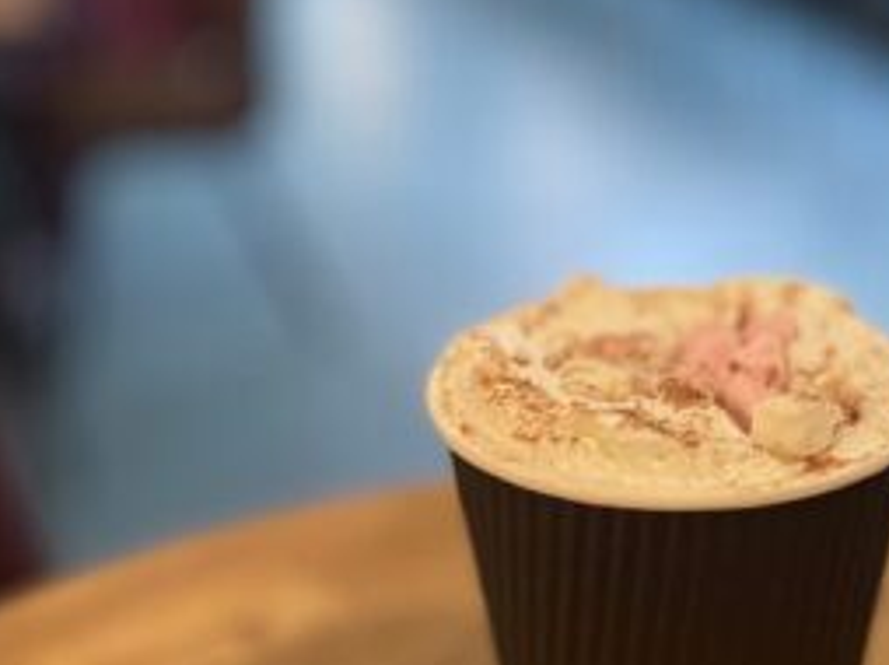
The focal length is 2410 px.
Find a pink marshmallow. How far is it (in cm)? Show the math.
Position in the image: (740, 362)
Endpoints: (687, 383), (796, 334)
Apparent size = √((796 − 687)² + (383 − 334)²) = 120 px
Physical size ≈ 2.2 cm
Distance = focal length × physical size ÷ apparent size = 2410 × 2.2 ÷ 120 = 44.2 cm
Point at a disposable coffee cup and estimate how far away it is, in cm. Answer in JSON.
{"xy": [677, 589], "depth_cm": 42.5}
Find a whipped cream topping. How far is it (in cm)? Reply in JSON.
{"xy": [680, 393], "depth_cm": 44.0}
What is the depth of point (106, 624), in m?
0.560
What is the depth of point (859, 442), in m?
0.427
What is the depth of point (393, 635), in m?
0.564
